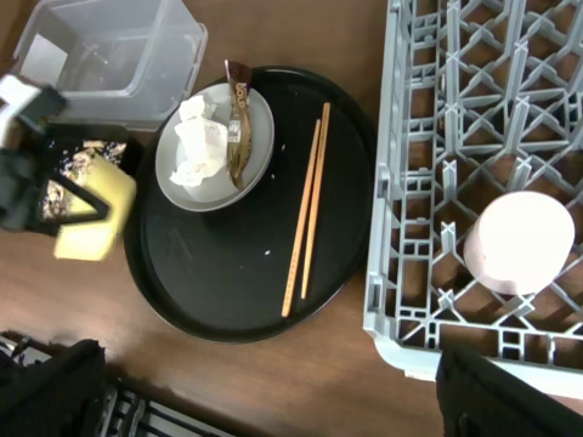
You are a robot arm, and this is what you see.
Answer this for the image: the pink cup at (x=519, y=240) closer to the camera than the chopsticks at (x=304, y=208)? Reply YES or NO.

YES

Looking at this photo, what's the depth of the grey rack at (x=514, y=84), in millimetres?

Close to 378 mm.

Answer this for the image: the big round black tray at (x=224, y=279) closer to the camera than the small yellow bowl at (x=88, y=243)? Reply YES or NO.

NO

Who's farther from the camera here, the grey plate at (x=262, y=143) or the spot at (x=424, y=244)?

That's the grey plate at (x=262, y=143).

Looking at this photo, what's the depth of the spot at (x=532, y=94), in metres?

Somewhere near 0.396 m.

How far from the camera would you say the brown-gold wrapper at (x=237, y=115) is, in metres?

0.513 m, roughly.

